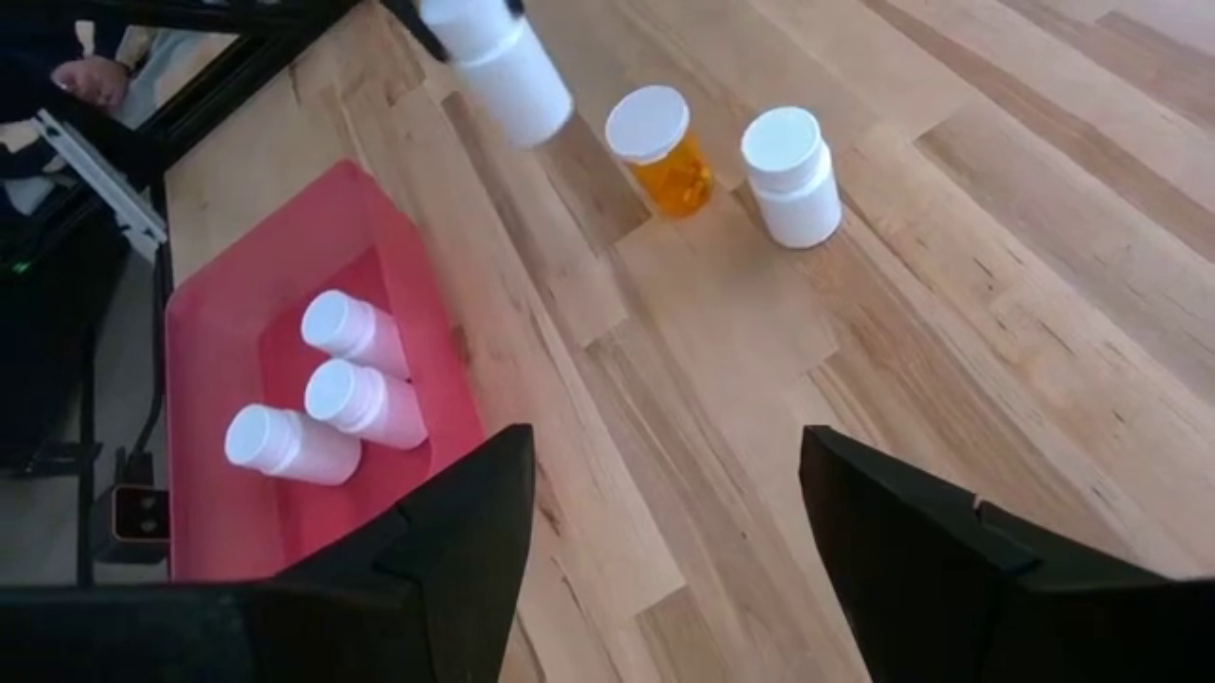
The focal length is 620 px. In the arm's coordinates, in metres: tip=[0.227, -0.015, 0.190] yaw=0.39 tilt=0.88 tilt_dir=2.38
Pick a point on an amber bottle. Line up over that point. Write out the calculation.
Amber bottle: at (659, 147)
Going straight down, the gripper lands at: (845, 548)
Offset right in the image: about -0.053 m
Offset up in the image: about 0.192 m
Image right, in the arm's axes = (cos(yaw), sin(yaw)) = (cos(0.39), sin(0.39)) = (0.925, 0.380)
Image up, in the arm's axes = (-sin(yaw), cos(yaw)) = (-0.380, 0.925)
Move = offset right * image right + offset up * image up = -0.053 * (0.925, 0.380) + 0.192 * (-0.380, 0.925) = (-0.122, 0.157) m
Goal = tip + move = (0.227, -0.015) + (-0.122, 0.157) = (0.105, 0.142) m
Length of the move = sqrt((-0.122)^2 + 0.157^2) = 0.199 m
Lined up already (within 0.02 m)? 0.199 >= 0.02, so no
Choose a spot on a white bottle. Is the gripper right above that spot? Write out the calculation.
White bottle: at (790, 175)
Going straight down, the gripper lands at: (845, 548)
Offset right in the image: about 0.007 m (as if seen from straight overhead; perspective puts the point's pixel left of the landing spot)
Offset up in the image: about 0.155 m
Image right, in the arm's axes = (cos(yaw), sin(yaw)) = (cos(0.39), sin(0.39)) = (0.925, 0.380)
Image up, in the arm's axes = (-sin(yaw), cos(yaw)) = (-0.380, 0.925)
Move = offset right * image right + offset up * image up = 0.007 * (0.925, 0.380) + 0.155 * (-0.380, 0.925) = (-0.052, 0.146) m
Goal = tip + move = (0.227, -0.015) + (-0.052, 0.146) = (0.175, 0.131) m
Length of the move = sqrt((-0.052)^2 + 0.146^2) = 0.155 m
Lined up (within 0.02 m)? 0.155 >= 0.02, so no
